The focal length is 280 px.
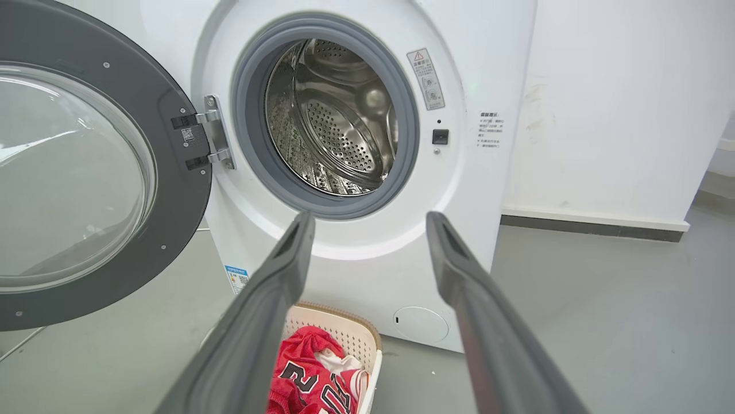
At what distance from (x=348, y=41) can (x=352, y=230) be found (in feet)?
1.044

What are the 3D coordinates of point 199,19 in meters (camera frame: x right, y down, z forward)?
(-0.257, -0.289, 0.432)

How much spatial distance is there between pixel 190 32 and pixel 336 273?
0.498 m

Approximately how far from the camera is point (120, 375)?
61.9cm

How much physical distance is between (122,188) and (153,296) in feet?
1.882

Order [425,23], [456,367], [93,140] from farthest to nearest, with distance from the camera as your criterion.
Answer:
[456,367] → [93,140] → [425,23]

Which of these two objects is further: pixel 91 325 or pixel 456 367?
pixel 91 325

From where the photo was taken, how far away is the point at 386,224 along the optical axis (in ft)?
1.694

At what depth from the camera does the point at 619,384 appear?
20.82 inches

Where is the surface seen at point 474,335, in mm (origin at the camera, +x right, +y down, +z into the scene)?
(27, 32, 69)

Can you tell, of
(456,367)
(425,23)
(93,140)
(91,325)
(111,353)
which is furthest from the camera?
(91,325)

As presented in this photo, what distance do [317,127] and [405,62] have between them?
21.46 inches

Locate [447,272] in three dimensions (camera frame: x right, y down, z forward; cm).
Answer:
(2.5, 2.1, 8.6)

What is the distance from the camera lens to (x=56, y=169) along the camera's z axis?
371mm

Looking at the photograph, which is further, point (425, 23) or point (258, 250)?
point (258, 250)

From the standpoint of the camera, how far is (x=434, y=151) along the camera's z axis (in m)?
0.426

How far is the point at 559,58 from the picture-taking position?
0.777 m

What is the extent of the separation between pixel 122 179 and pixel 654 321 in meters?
1.139

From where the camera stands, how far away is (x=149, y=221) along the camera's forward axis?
47.4cm

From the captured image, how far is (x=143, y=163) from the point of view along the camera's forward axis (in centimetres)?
44.5

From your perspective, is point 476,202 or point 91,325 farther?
point 91,325

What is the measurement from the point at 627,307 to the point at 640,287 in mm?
105

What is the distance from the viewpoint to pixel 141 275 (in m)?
0.495
